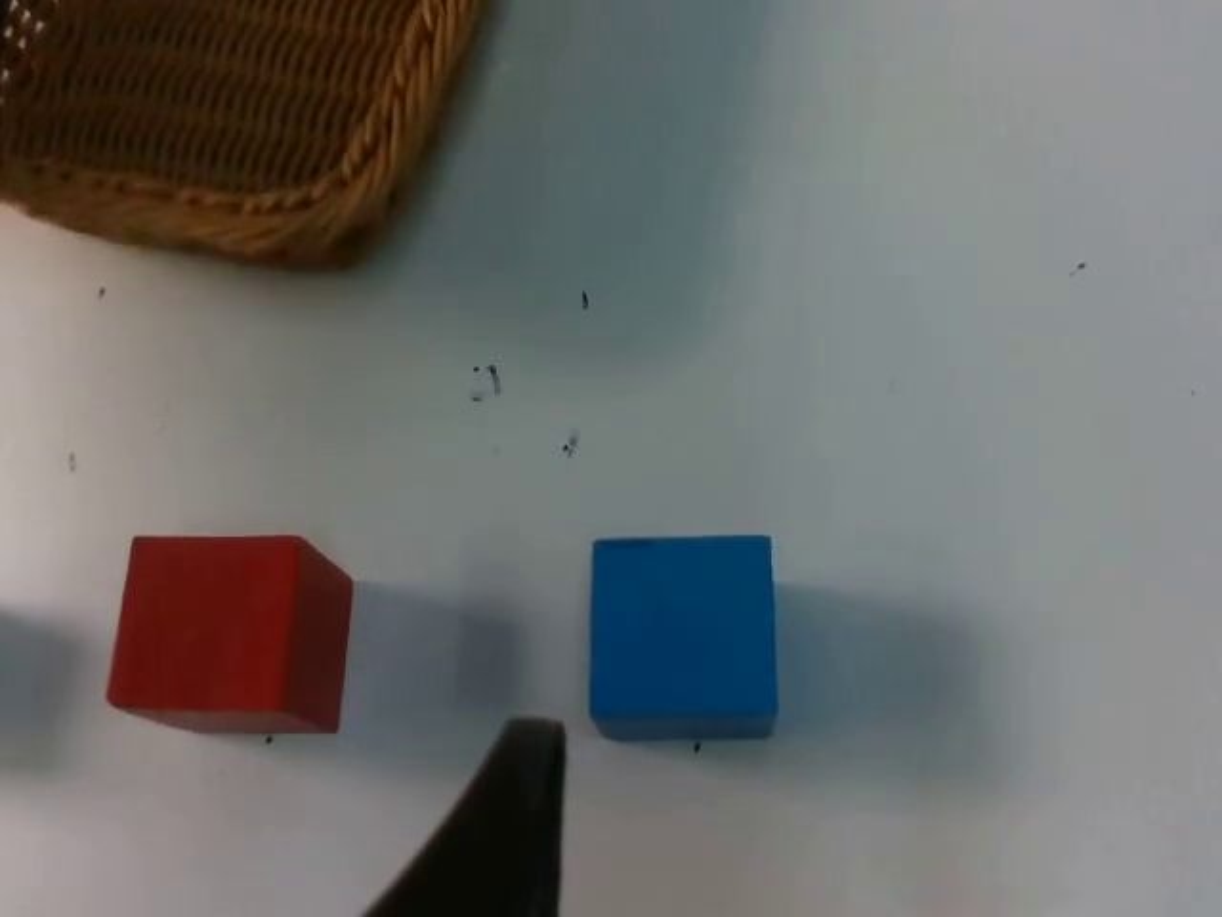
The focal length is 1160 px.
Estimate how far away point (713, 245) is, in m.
0.414
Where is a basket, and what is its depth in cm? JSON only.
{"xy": [228, 136], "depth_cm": 43.7}
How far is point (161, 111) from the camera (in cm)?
44.4
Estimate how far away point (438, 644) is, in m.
0.373
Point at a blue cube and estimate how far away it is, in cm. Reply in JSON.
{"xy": [680, 635], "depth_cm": 31.6}
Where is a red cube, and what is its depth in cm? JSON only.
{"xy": [228, 631], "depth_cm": 32.7}
